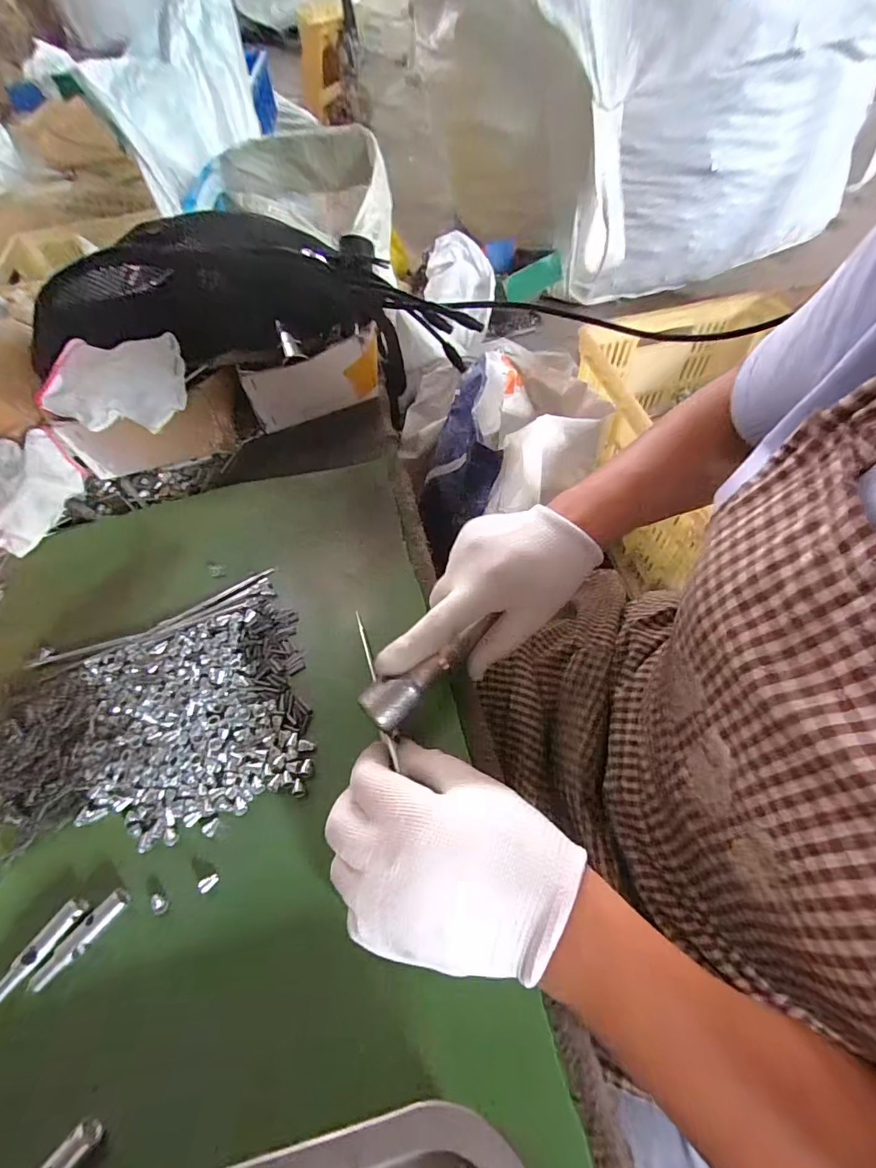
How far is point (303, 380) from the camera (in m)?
0.428
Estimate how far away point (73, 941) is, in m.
0.238
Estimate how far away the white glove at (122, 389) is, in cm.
37.2
